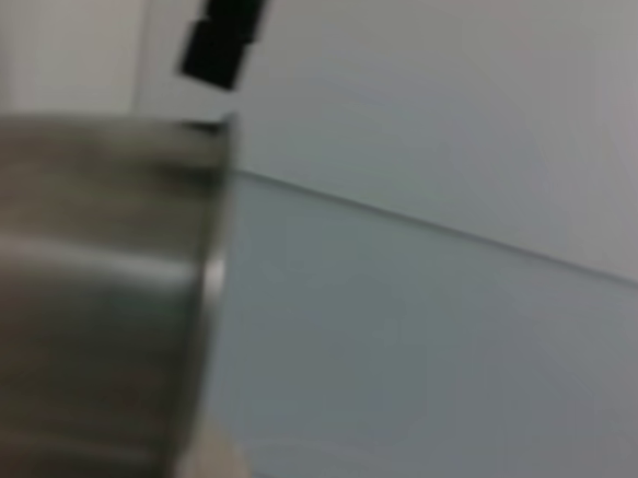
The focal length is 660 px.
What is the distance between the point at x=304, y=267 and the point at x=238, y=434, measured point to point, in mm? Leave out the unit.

183

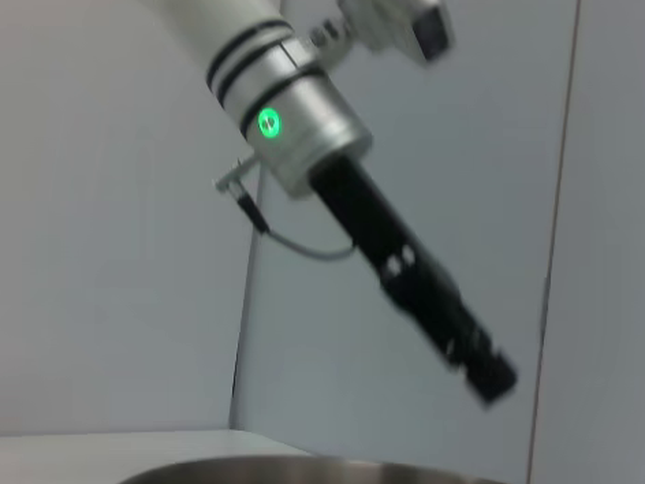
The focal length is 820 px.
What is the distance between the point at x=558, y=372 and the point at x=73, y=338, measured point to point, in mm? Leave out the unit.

436

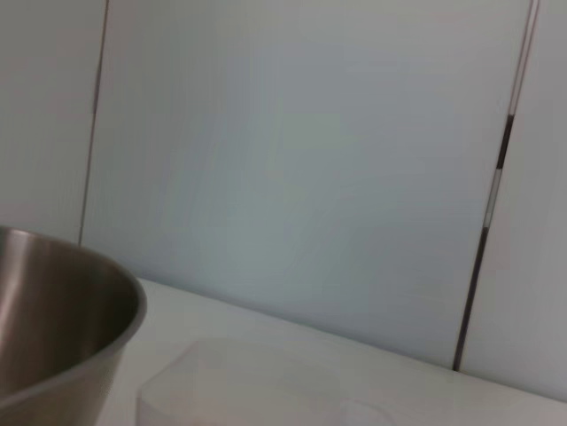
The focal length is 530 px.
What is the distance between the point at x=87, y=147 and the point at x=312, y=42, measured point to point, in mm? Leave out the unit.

282

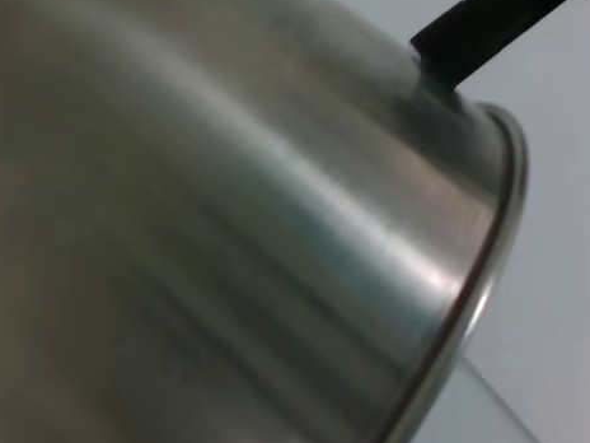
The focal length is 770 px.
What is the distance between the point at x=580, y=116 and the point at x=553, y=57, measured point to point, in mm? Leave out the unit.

55

